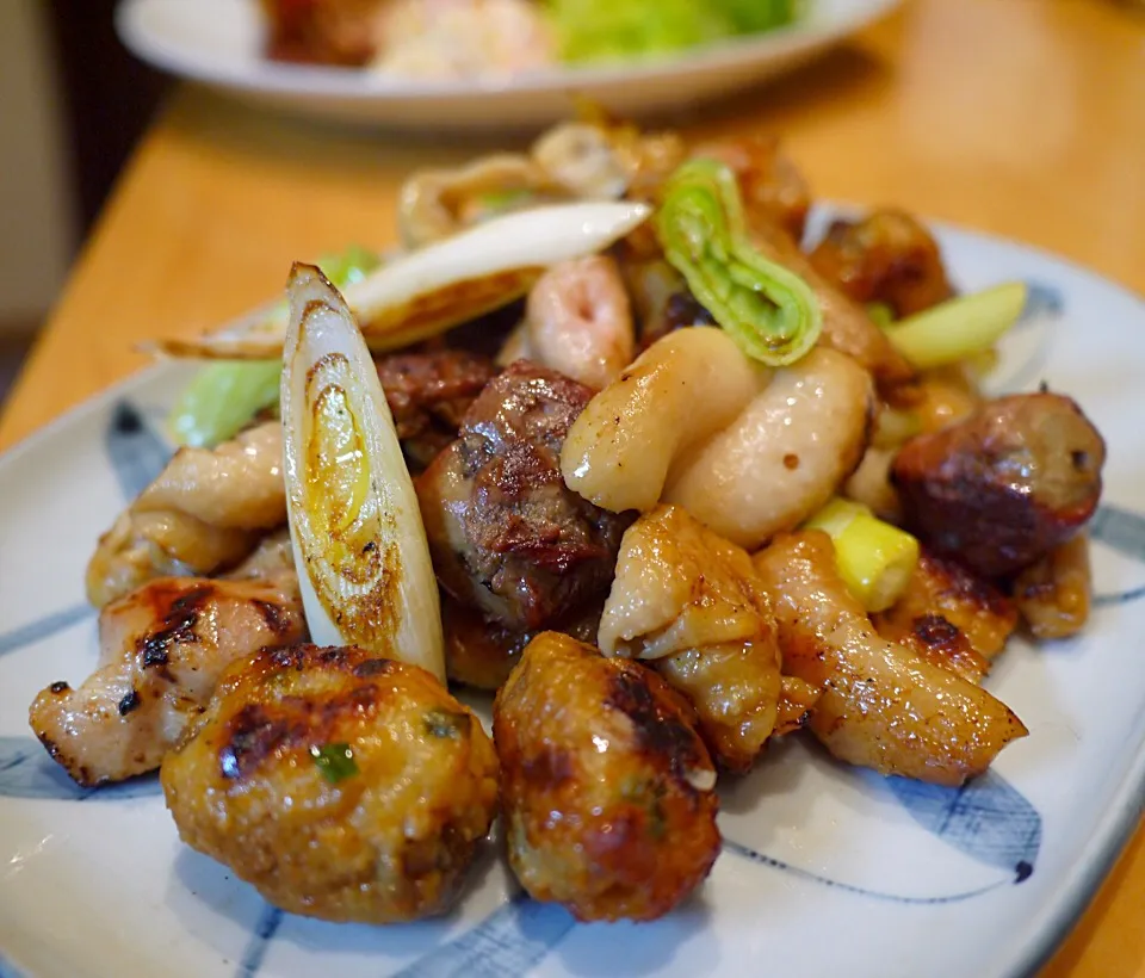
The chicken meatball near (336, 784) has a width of 3.7 cm.
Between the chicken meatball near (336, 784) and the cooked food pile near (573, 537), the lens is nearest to the chicken meatball.
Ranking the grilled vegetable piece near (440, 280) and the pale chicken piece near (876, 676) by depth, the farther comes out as the grilled vegetable piece.
